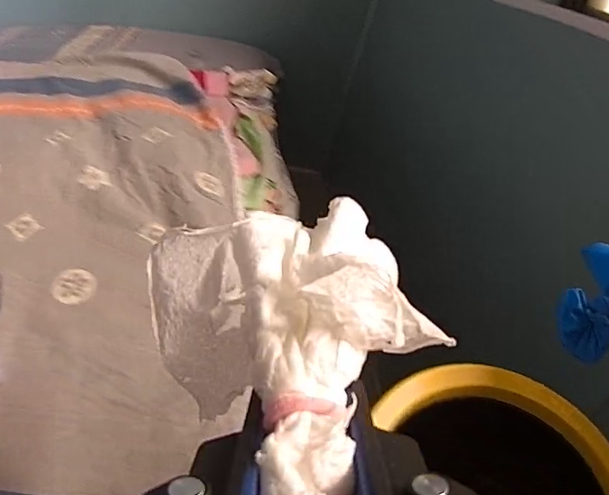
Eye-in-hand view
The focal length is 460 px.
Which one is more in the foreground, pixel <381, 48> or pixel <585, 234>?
pixel <585, 234>
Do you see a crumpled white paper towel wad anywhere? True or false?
true
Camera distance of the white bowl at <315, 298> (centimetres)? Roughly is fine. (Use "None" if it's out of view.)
None
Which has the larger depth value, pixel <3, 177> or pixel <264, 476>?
pixel <3, 177>
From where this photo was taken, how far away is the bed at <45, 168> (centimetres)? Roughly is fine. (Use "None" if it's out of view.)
53
